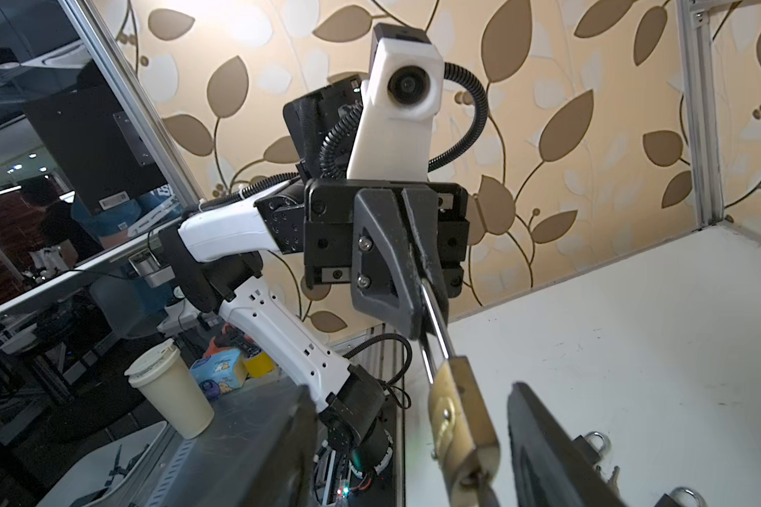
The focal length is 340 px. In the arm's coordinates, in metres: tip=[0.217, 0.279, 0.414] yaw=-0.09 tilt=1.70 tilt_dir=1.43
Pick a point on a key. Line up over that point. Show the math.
Key: at (487, 495)
Spot straight below the gripper: (425, 439)
Offset right in the image: about 0.017 m
Offset up in the image: about -0.028 m
Image right, in the arm's axes = (cos(yaw), sin(yaw)) = (cos(-0.09), sin(-0.09)) = (0.996, -0.090)
Image up, in the arm's axes = (-sin(yaw), cos(yaw)) = (0.090, 0.996)
Move = offset right * image right + offset up * image up = 0.017 * (0.996, -0.090) + (-0.028) * (0.090, 0.996) = (0.014, -0.029) m
Target = tip + move = (0.217, 0.279) + (0.014, -0.029) = (0.231, 0.250) m
Distance to move = sqrt(0.014^2 + (-0.029)^2) = 0.032 m
Lined up already (within 0.02 m)? 0.032 >= 0.02, so no
